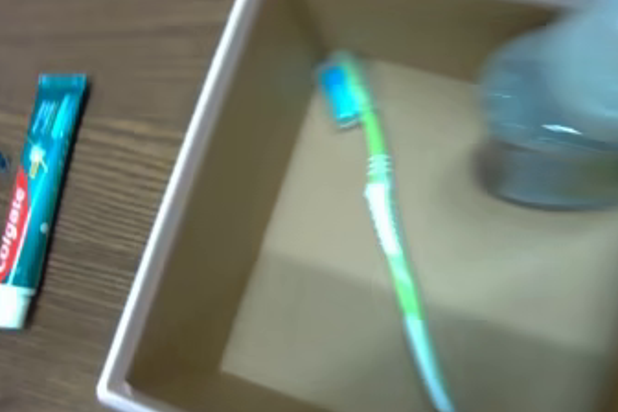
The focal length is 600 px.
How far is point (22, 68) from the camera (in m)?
0.36
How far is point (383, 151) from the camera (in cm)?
31.1
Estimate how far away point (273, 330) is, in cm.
30.6
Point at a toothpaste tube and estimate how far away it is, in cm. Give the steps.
Pixel: (61, 85)
Endpoints: (4, 327), (64, 77)
Size in pixels = sqrt((64 - 4)^2 + (327 - 77)^2) = 257 px
Actual size: about 14.4 cm
Depth = focal length * actual size / size in pixels = 600 * 14.4 / 257 = 33.6 cm
